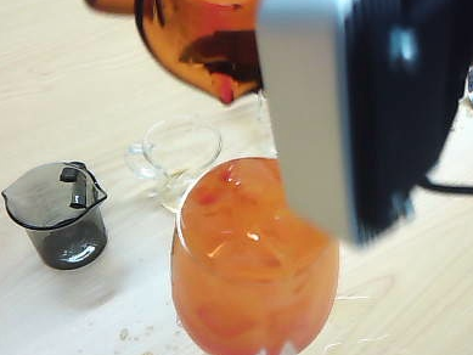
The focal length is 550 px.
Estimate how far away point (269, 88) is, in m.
0.12
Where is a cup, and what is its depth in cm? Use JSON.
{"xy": [206, 5], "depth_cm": 19.2}
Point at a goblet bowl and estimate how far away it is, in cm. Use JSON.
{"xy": [255, 272], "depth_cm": 20.5}
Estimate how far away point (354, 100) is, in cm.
11.0
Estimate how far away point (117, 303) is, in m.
0.40
